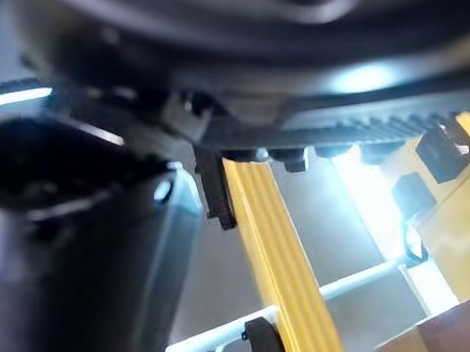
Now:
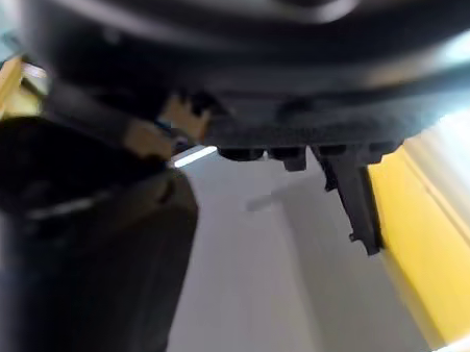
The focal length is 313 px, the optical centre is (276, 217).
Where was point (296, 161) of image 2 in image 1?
on the gripper
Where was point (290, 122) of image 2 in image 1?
on the gripper
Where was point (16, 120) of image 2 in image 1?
on the gripper
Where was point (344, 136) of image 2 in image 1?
on the gripper
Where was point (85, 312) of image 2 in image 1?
on the gripper
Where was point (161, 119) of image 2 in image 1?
on the gripper
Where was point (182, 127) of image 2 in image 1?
on the gripper
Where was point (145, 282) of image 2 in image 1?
on the gripper
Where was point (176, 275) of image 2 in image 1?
on the gripper
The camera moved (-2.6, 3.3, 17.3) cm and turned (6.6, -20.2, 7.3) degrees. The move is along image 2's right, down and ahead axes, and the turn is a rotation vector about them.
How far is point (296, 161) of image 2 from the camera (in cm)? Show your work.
Match in image 1: it moves with the camera, so can't triangulate
Estimated depth: about 11.0 cm
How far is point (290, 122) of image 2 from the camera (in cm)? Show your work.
Match in image 1: it moves with the camera, so can't triangulate
Estimated depth: about 6.8 cm
